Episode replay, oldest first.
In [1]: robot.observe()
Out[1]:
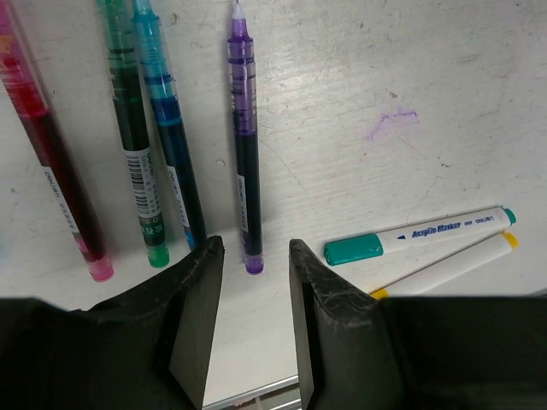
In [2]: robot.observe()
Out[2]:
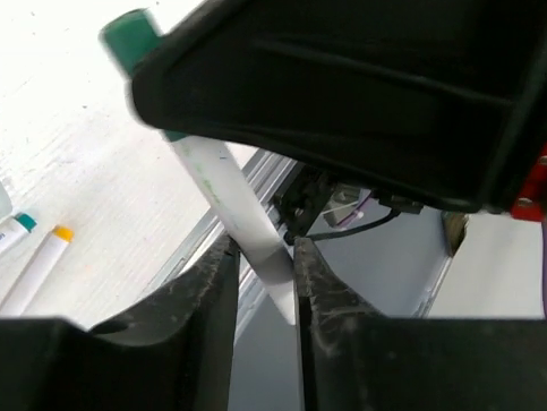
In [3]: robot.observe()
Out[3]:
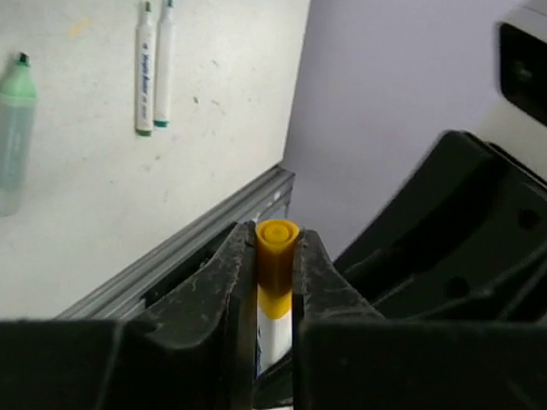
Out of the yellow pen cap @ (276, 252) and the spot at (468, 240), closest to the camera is the yellow pen cap @ (276, 252).
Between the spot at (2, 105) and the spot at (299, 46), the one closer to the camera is the spot at (2, 105).
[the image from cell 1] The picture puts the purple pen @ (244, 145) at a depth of 13.3cm.
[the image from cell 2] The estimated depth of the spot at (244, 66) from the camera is 8.9cm.
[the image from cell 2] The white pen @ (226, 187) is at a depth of 12.5cm.
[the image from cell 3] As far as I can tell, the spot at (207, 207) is 61.2cm from the camera.
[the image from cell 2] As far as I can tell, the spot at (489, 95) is 7.7cm from the camera.
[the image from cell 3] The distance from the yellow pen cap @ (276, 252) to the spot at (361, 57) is 65.3cm.
